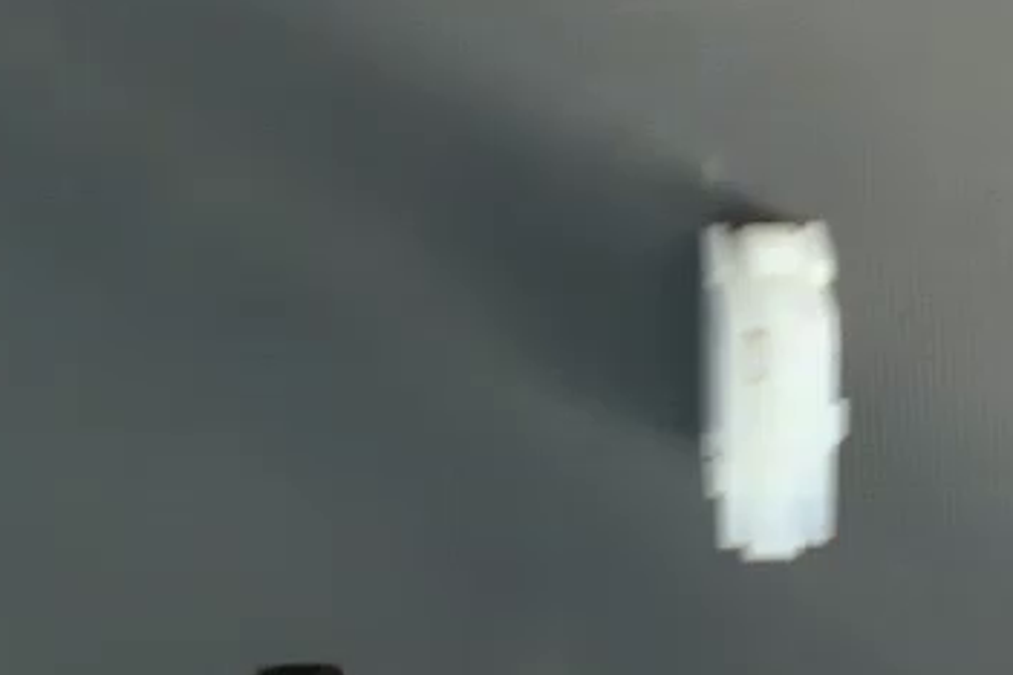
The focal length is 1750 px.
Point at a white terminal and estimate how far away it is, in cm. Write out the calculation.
Pixel: (774, 411)
Edge pixels: (774, 223), (774, 558)
Size in the image = 558 - 223 = 335 px
True size ~ 3.1 cm
Distance from the camera = focal length * true size / size in the image = 1750 * 3.1 / 335 = 16.2 cm
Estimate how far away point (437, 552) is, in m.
0.18
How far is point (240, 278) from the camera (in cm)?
17.4
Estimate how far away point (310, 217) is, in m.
0.17
